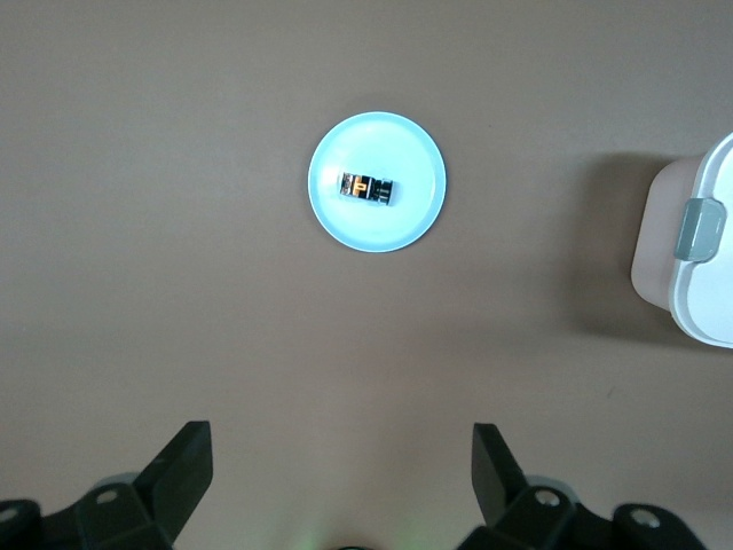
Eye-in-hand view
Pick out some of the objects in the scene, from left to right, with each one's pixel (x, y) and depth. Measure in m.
1. black battery: [364, 187], 0.581 m
2. light blue plate: [378, 144], 0.600 m
3. white plastic container: [683, 262], 0.470 m

